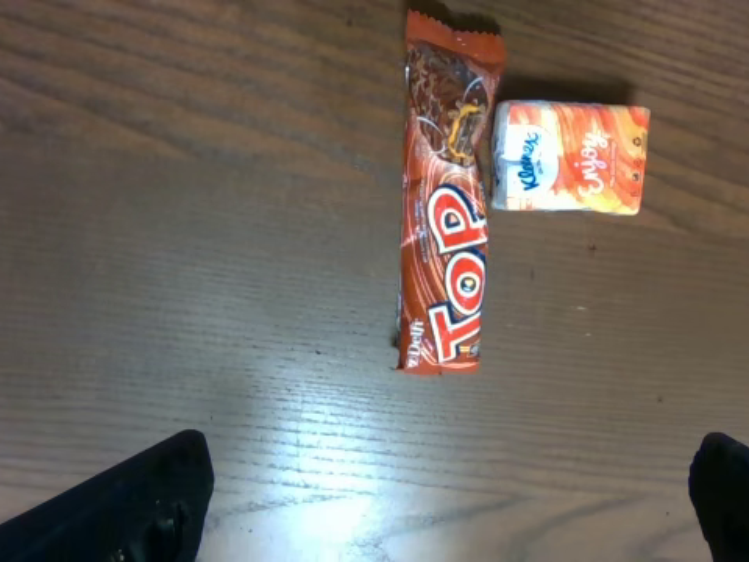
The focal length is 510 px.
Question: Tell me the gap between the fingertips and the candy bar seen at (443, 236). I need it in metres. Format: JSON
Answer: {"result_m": 0.164}

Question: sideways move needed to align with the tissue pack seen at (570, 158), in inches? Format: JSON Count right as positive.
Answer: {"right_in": 2.3}

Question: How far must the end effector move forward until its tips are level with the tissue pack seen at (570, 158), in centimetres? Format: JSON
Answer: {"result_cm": 17.2}

